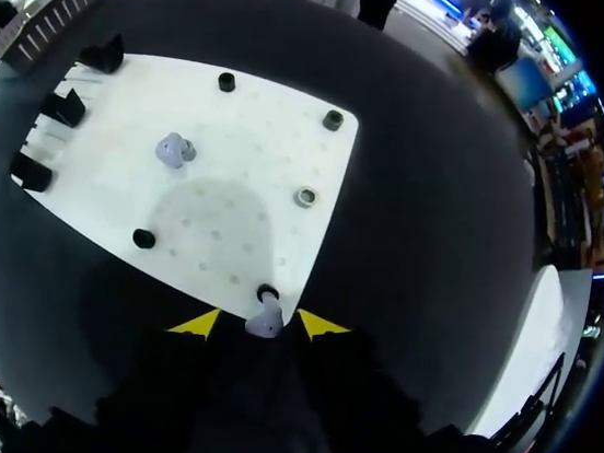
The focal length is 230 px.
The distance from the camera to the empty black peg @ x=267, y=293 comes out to 0.123m.
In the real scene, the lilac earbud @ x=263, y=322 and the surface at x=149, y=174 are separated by 0.113m, point to point.
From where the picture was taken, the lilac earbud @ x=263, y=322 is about 0.098m away.
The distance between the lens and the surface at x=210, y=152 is 0.131m.
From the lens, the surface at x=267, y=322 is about 0.098m away.
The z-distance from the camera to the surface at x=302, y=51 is 0.163m.
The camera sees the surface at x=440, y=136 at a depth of 0.185m.
